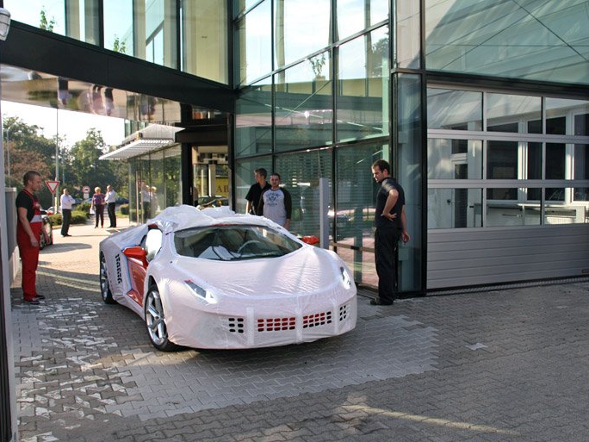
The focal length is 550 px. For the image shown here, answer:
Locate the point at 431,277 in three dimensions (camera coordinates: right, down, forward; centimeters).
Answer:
(211, 87, 849)

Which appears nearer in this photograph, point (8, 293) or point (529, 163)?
point (8, 293)

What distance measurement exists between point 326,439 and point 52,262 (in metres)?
11.0

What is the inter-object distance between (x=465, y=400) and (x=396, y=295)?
377cm

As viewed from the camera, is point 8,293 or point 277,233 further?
point 277,233

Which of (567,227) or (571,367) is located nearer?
(571,367)

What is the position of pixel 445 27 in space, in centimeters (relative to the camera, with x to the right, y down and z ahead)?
(230, -295, 842)

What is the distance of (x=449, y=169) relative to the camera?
8.64m

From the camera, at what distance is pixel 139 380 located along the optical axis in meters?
4.86

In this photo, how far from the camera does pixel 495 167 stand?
9019 millimetres

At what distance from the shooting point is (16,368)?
5192mm

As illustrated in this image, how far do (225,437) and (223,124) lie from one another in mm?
13207

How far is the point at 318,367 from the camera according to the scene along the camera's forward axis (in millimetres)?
5151

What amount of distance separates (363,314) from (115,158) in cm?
2477

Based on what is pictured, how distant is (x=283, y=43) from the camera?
11.9 meters

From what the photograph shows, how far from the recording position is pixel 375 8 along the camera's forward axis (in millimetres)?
8586

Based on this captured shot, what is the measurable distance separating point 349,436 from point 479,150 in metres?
6.32

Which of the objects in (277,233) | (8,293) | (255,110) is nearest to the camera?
(8,293)

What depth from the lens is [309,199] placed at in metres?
11.0

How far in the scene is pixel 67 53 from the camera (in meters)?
9.50

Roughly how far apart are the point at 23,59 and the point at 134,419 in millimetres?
6863

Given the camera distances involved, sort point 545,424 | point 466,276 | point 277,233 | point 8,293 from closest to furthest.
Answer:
point 8,293 → point 545,424 → point 277,233 → point 466,276

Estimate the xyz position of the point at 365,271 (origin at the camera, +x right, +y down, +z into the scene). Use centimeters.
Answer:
(115, 82, 895)
